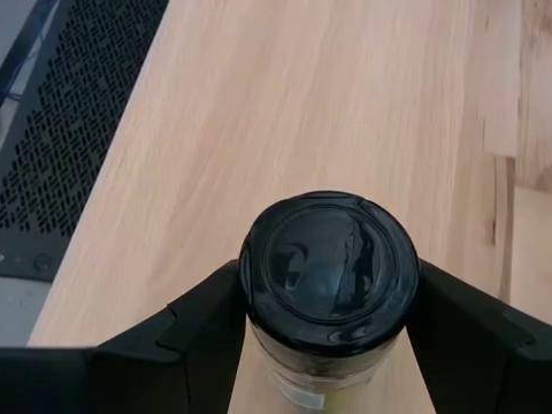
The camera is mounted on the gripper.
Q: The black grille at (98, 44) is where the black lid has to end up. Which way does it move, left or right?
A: Left.
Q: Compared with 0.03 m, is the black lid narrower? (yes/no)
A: No.
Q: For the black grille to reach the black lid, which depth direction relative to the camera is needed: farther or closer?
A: Closer.
